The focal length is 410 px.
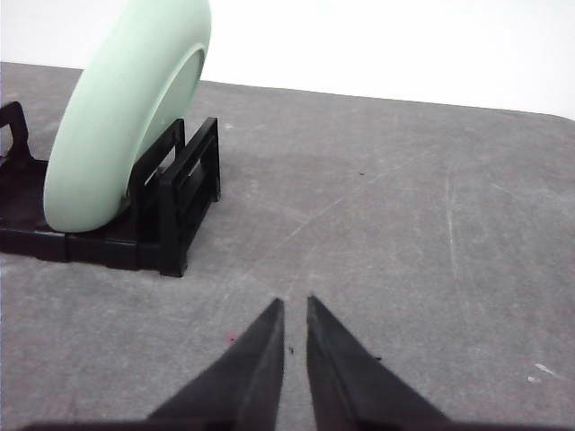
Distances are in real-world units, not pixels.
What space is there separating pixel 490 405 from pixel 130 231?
0.831ft

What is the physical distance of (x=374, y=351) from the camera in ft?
0.83

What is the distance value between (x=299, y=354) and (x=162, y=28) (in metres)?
0.20

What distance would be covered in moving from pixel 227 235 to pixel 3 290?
0.519 feet

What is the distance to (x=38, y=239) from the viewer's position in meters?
0.29

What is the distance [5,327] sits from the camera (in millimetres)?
248

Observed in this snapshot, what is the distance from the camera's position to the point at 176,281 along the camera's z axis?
0.959 ft

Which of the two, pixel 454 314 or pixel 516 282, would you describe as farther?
pixel 516 282

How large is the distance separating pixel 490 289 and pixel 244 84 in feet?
1.75

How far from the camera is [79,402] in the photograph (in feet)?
0.70

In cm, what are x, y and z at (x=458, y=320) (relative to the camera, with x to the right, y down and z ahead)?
(11.2, 7.3, 28.1)

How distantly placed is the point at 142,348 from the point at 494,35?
649 mm

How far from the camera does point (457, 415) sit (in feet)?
0.73

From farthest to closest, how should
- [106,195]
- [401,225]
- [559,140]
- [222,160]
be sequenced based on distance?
[559,140] → [222,160] → [401,225] → [106,195]

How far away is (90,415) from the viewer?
20.7 cm

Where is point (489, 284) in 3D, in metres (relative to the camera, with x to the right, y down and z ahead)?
(0.149, 0.054, 0.314)

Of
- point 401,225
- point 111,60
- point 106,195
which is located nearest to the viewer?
point 111,60

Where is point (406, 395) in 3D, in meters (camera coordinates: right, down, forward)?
(0.020, 0.033, 0.074)

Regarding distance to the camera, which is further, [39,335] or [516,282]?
[516,282]

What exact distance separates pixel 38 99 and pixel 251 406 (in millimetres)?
639

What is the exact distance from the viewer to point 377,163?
47.9 centimetres

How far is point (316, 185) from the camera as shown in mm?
425
